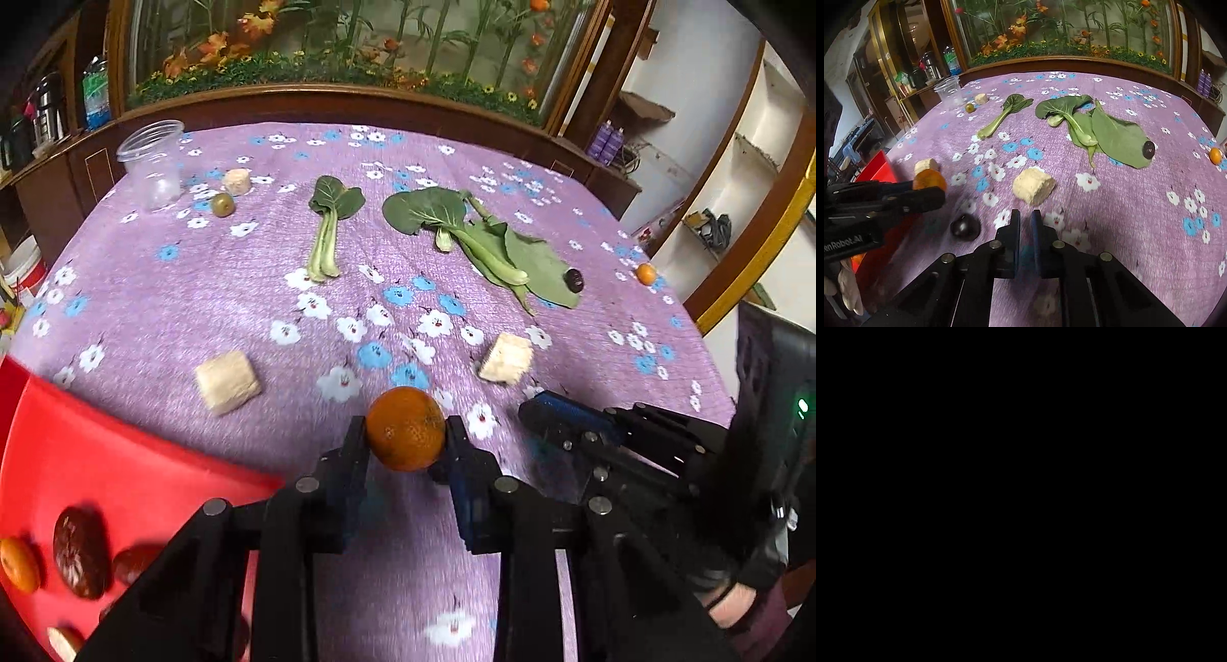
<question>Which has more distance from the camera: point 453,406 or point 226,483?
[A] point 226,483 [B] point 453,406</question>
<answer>B</answer>
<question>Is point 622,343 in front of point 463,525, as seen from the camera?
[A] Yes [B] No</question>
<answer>B</answer>
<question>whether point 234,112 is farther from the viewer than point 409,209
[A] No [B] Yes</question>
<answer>B</answer>
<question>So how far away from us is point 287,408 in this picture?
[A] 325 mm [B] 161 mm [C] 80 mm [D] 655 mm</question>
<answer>B</answer>
